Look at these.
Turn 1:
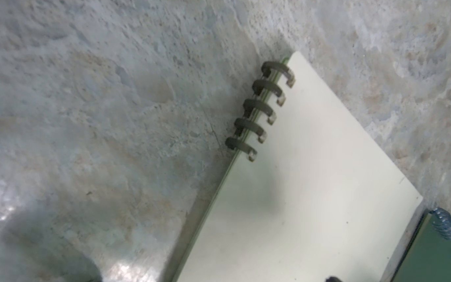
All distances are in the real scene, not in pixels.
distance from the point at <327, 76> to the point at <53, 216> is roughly sixteen centimetres
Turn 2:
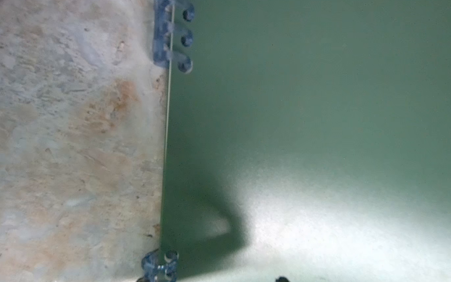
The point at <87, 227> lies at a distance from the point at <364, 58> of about fifteen centimetres.
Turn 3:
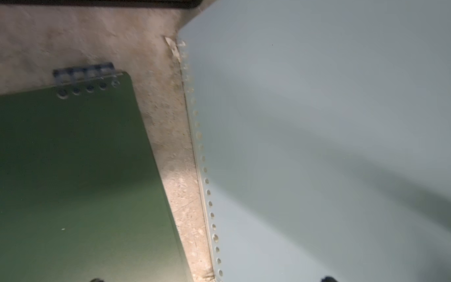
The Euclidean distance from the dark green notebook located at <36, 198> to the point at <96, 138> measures six centimetres.
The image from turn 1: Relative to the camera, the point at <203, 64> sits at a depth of ten centimetres.
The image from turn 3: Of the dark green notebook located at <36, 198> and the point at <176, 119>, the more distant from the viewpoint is the point at <176, 119>.
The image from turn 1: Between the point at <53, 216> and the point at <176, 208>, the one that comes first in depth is the point at <53, 216>.
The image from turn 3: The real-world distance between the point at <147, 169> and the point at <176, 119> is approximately five centimetres.
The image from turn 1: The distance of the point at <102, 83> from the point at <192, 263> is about nine centimetres.
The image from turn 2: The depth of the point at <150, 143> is eleven centimetres.
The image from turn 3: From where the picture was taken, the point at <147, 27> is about twenty centimetres away.
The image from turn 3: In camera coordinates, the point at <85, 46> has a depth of eighteen centimetres.
